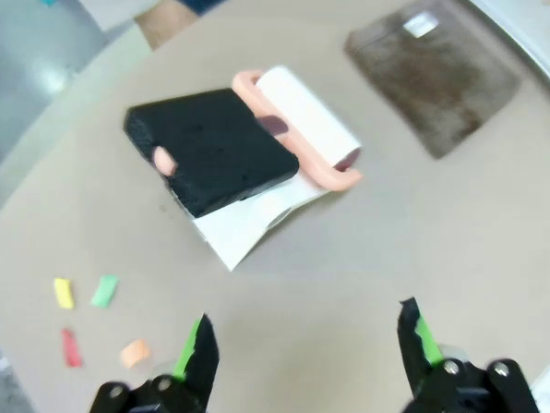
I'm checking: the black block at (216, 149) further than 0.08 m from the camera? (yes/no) Yes.
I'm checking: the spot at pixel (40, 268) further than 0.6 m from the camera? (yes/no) No.
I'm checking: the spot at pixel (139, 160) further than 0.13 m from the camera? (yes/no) Yes.
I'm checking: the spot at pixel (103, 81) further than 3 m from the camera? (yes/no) No.
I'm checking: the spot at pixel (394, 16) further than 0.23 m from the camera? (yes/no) Yes.
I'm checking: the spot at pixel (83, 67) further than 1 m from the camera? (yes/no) Yes.
